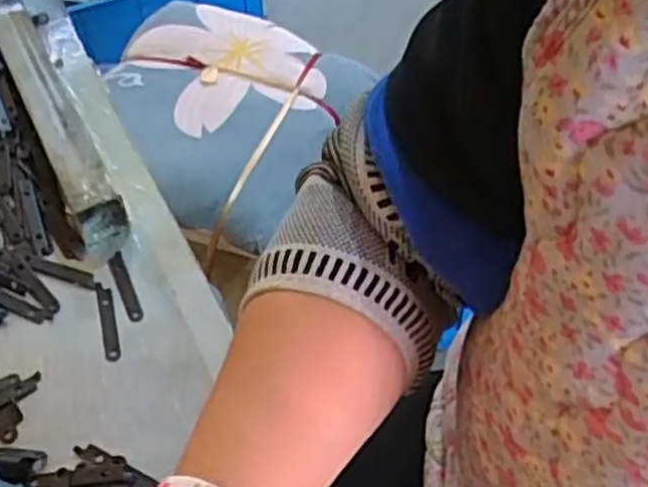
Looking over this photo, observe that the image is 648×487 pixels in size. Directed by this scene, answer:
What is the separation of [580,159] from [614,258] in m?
0.03

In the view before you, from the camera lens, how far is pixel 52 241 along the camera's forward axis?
0.48m

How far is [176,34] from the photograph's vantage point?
1024mm

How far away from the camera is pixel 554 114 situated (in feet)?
0.79

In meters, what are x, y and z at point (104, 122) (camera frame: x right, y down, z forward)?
(-0.155, -0.085, 0.553)

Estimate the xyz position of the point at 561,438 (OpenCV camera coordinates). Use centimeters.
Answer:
(8.6, 7.1, 28.0)

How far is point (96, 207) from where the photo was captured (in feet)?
1.54

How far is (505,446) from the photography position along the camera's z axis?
1.035 feet

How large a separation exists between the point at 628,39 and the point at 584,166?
0.04 metres

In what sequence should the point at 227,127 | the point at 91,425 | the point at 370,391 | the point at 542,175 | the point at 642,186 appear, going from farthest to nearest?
the point at 227,127, the point at 91,425, the point at 370,391, the point at 542,175, the point at 642,186

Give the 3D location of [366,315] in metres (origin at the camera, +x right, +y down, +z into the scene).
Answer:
(0.019, 0.032, 0.341)

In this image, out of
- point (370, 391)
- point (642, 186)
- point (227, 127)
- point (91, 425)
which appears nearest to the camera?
point (642, 186)

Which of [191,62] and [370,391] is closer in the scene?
[370,391]

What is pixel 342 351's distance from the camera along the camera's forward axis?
0.34 meters

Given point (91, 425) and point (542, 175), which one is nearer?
point (542, 175)

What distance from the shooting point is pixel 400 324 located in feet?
1.15

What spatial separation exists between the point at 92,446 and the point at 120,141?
0.752 feet

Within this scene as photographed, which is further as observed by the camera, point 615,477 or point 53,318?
point 53,318

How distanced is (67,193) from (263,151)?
450mm

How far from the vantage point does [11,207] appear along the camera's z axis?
50.0cm

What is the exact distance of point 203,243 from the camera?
91.4 cm

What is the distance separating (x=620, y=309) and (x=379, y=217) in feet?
0.43

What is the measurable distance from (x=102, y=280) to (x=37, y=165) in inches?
4.21
